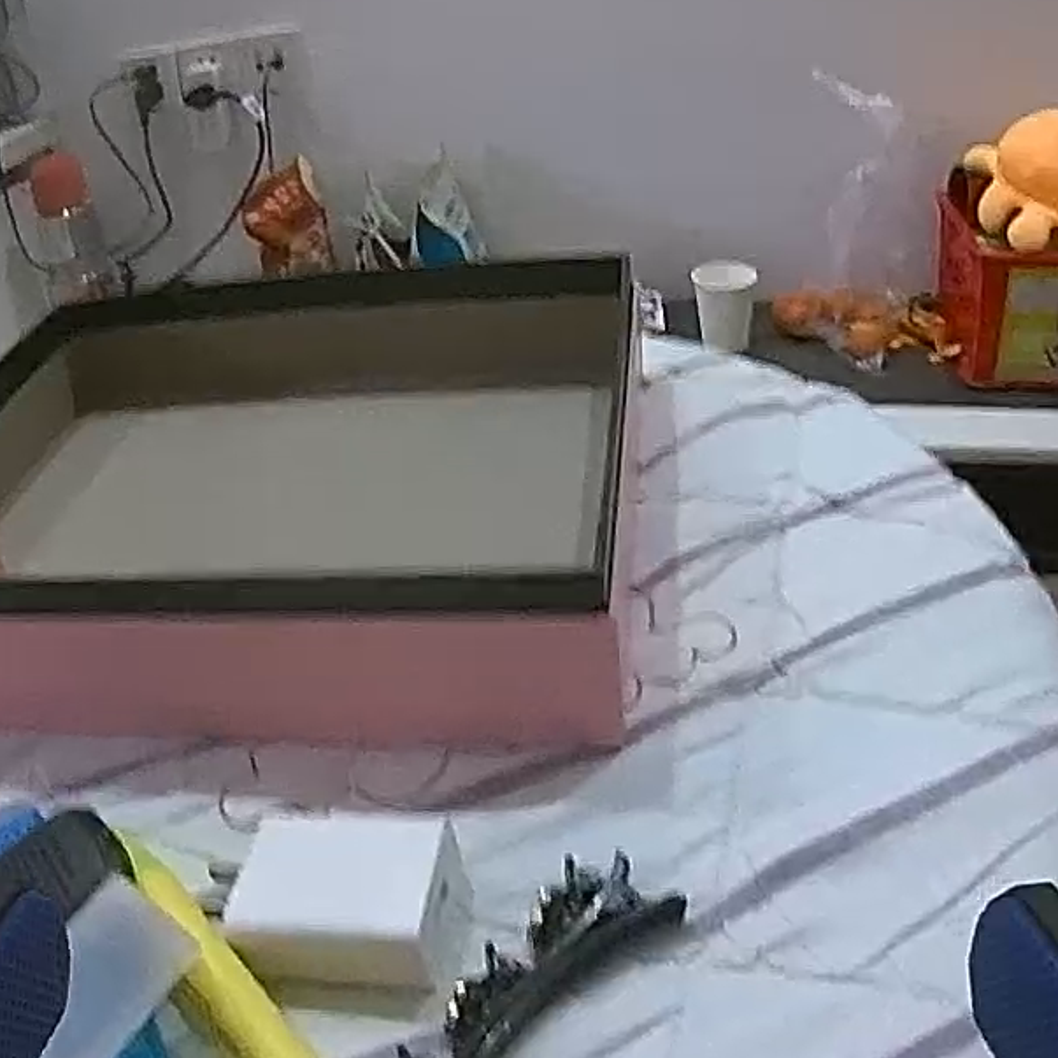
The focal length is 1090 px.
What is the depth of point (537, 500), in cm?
40.2
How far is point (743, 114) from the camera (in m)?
1.169
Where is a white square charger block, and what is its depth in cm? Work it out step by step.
Location: (332, 900)
Edges: (228, 894), (470, 909)
Size in the image = √((470 - 228)² + (909 - 894)²) = 242 px
Real size ≈ 5.8 cm
Depth = focal length · real size / size in the image = 1090 · 5.8 / 242 = 26.1 cm
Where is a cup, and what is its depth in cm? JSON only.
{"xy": [722, 283], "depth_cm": 116.1}
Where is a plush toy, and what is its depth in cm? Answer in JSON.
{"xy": [1053, 172], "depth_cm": 97.0}
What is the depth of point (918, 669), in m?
0.311
